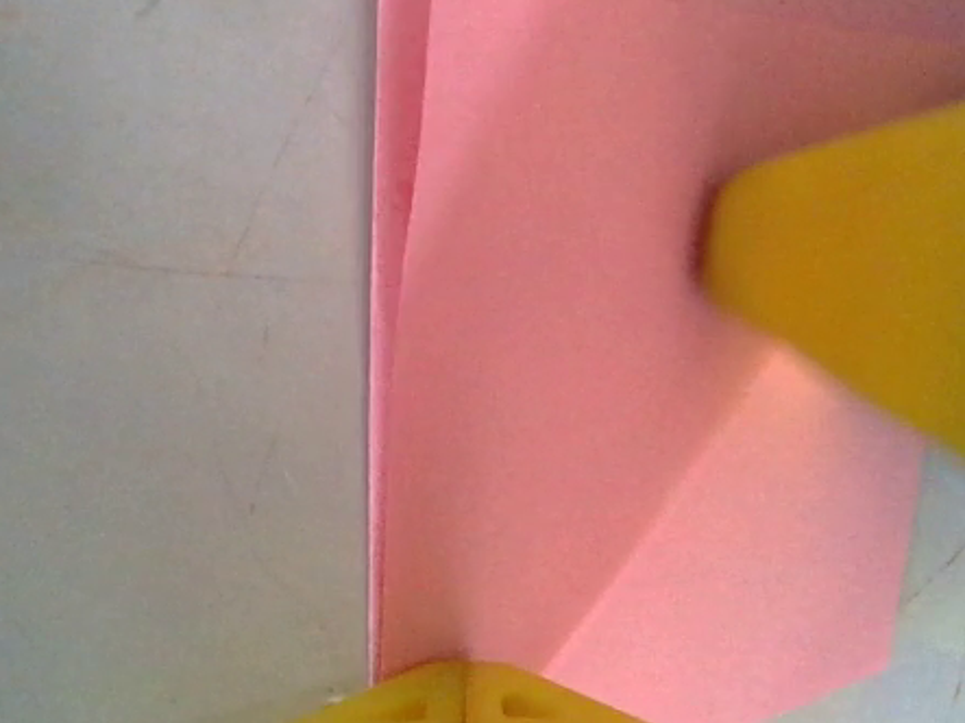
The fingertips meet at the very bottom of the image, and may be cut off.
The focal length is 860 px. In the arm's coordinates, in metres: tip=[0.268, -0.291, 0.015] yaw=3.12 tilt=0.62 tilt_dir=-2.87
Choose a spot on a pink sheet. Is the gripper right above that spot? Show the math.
Pink sheet: at (565, 401)
Where the gripper would land: (460, 708)
Offset right in the image ≈ 0.013 m
Offset up in the image ≈ 0.033 m
Image right, in the arm's axes = (cos(yaw), sin(yaw)) = (cos(3.12), sin(3.12)) = (-1.000, 0.022)
Image up, in the arm's axes = (-sin(yaw), cos(yaw)) = (-0.022, -1.000)
Move = offset right × image right + offset up × image up = 0.013 × (-1.000, 0.022) + 0.033 × (-0.022, -1.000) = (-0.014, -0.033) m
New position = tip + move = (0.268, -0.291) + (-0.014, -0.033) = (0.254, -0.324) m
Length of the move = √((-0.014)² + (-0.033)²) = 0.036 m
Lined up (within 0.02 m)? 0.036 ≥ 0.02, so no
